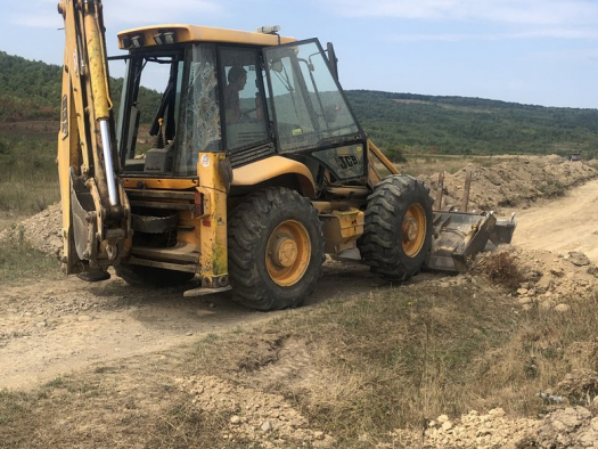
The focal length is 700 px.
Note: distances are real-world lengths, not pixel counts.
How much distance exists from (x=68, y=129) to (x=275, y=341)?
2743 mm

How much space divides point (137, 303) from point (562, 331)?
13.5ft

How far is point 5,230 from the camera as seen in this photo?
36.7 feet

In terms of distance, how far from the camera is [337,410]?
4.46 m

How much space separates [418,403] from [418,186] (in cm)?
422

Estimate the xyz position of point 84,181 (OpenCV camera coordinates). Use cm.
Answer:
(-191, -38, 631)

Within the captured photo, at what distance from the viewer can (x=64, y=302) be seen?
7.05 meters

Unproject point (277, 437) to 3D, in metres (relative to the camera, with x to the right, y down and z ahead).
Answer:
(-0.13, 1.26, 4.16)

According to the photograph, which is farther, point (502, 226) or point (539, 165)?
point (539, 165)

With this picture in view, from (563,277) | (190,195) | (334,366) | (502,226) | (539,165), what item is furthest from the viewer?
(539,165)

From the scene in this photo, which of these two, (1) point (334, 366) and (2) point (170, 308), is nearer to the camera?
(1) point (334, 366)

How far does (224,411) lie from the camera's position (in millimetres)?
4361

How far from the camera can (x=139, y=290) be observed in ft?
25.7

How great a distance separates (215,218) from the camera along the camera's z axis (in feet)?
20.4

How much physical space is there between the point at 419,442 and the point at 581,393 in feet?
4.30

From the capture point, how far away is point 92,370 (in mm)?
4921

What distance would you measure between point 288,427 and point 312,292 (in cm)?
316

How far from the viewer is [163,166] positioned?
22.2 ft

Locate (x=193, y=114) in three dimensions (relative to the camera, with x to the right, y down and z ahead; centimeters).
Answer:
(-99, -103, 659)

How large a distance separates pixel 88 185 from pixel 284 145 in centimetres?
202

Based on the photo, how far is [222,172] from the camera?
6.18 metres

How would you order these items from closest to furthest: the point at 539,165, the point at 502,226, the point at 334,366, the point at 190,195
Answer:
the point at 334,366, the point at 190,195, the point at 502,226, the point at 539,165

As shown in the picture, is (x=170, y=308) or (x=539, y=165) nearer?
(x=170, y=308)
